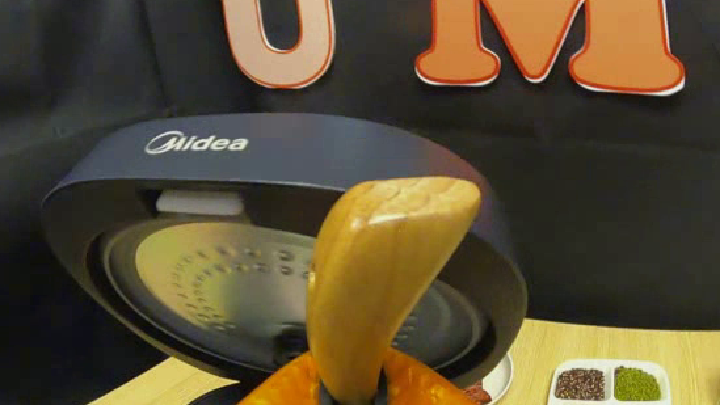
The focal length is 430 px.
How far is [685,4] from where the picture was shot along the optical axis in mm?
359

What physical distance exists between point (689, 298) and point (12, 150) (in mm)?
1277

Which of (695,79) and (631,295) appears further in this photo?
(631,295)

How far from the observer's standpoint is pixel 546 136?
533mm

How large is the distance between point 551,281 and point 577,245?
8.3 centimetres

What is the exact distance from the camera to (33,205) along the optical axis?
0.685 metres

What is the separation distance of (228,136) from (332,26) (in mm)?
590

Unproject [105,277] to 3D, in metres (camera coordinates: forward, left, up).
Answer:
(0.184, 0.129, -0.047)

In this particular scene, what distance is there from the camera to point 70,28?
71.2cm

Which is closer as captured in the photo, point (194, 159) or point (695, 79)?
point (194, 159)

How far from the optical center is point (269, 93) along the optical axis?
75.7 centimetres

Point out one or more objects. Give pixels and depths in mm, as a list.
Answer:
- divided dish [610, 397]: 394 mm

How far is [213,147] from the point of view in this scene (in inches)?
4.73

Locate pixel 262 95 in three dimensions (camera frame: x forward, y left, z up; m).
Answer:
(0.768, 0.188, 0.233)

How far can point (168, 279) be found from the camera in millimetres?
201

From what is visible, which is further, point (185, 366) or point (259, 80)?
point (259, 80)

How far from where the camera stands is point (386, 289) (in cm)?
9.0

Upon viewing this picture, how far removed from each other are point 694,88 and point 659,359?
424 millimetres
